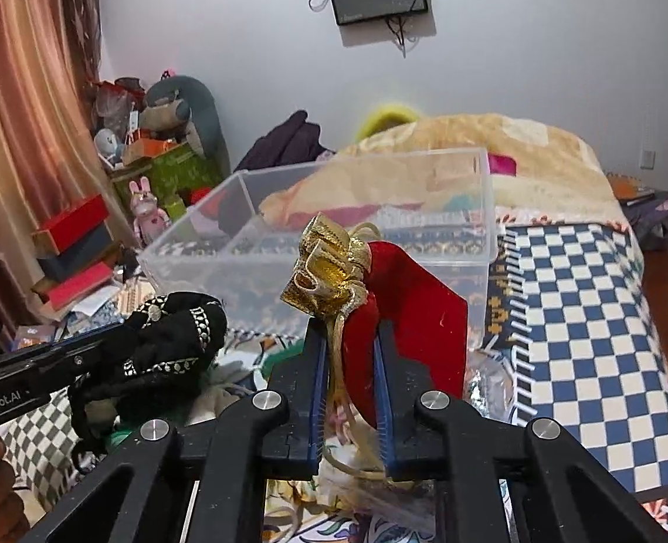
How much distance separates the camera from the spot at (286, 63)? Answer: Approx. 150.3 centimetres
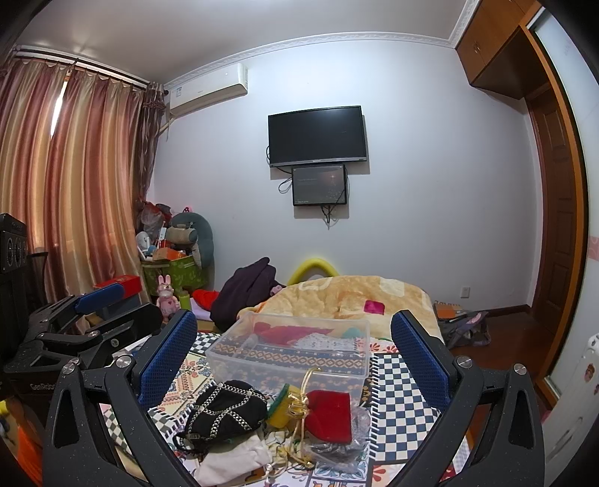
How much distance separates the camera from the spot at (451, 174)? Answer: Approx. 139.8 centimetres
